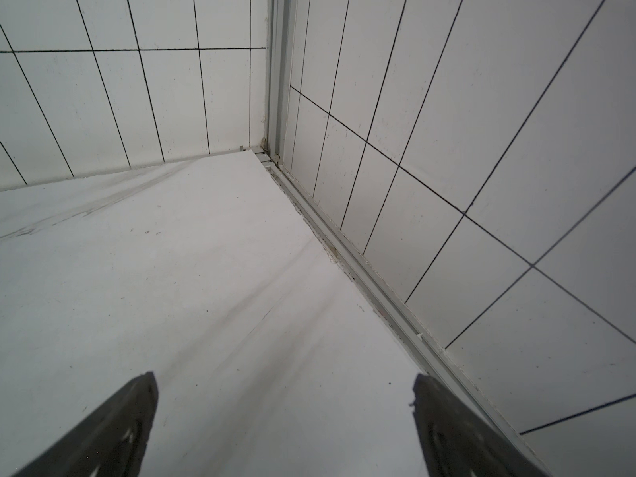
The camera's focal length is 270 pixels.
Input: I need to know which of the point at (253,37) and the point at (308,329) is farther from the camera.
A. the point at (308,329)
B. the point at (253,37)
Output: B. the point at (253,37)
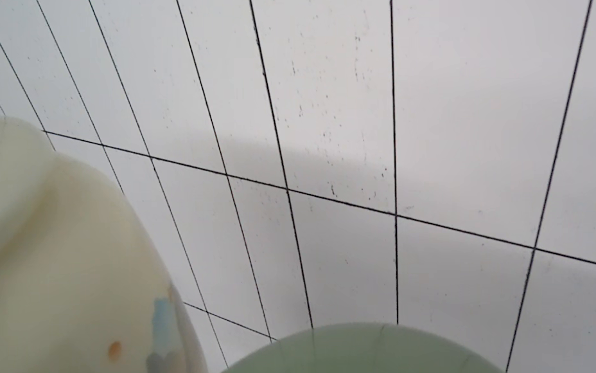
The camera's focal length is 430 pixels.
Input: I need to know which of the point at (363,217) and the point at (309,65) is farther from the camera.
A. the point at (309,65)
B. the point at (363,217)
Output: B. the point at (363,217)
